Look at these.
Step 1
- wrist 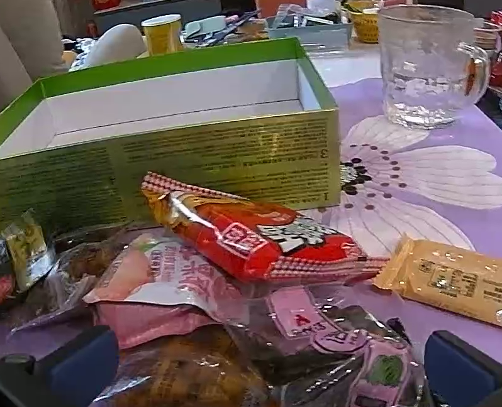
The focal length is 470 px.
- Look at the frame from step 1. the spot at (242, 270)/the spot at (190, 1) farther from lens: the spot at (190, 1)
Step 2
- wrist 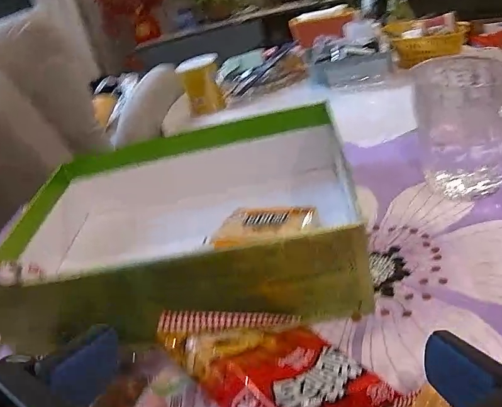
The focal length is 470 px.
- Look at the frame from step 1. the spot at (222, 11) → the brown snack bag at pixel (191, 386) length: 243.6 cm
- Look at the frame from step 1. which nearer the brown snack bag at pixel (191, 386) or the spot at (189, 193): the brown snack bag at pixel (191, 386)
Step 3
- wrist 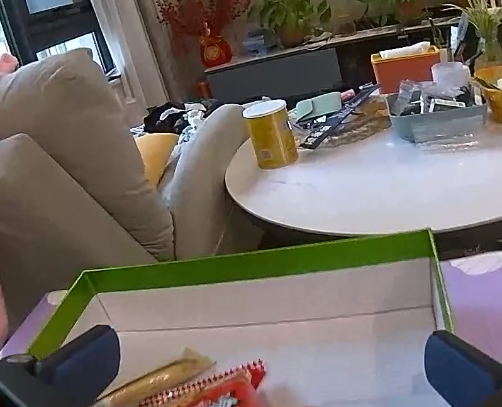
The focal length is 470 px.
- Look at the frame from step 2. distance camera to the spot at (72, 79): 68.4 cm
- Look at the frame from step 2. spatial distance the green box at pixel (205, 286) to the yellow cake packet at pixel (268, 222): 7.6 cm
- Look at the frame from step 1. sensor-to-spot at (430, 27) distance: 33.3 cm
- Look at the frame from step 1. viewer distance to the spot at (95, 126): 48.2 cm
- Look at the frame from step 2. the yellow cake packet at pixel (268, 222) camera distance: 32.5 cm
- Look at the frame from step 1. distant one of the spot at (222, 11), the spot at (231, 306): the spot at (222, 11)
